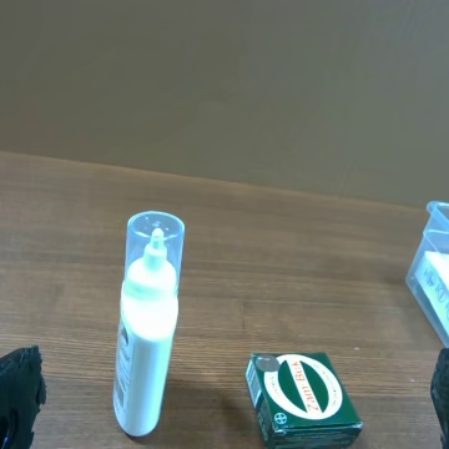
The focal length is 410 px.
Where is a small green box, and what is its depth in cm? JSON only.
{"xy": [307, 415], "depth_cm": 26.1}
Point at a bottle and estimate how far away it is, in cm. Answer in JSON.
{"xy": [155, 238], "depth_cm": 19.4}
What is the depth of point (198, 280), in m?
0.41
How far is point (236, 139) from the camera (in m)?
0.59
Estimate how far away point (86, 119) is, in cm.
55.8
